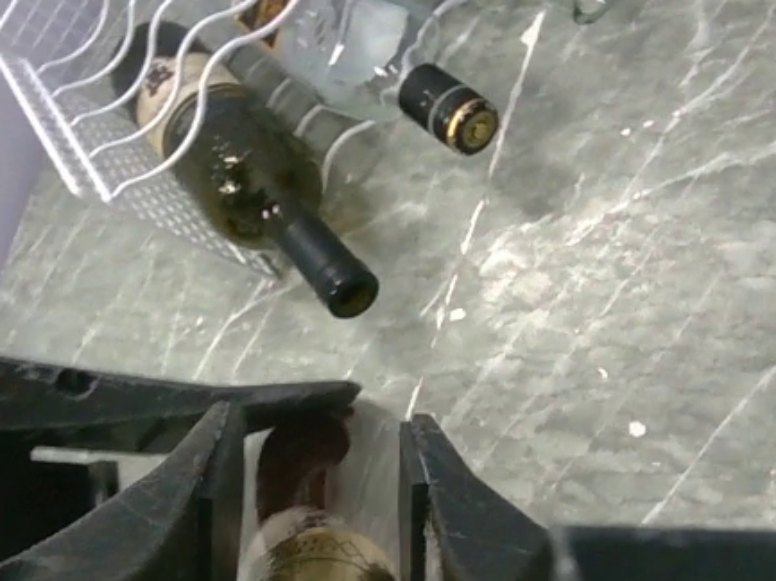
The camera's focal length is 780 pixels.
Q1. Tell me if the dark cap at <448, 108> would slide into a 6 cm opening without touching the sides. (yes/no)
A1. Yes.

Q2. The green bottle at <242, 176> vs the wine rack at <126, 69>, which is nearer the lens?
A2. The green bottle.

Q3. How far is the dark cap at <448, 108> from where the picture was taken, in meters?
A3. Approximately 0.367 m.

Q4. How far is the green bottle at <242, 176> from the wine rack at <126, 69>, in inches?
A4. Approximately 5.9 in.

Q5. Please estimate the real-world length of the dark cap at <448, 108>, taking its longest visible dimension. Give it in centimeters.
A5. Approximately 5.2 cm.

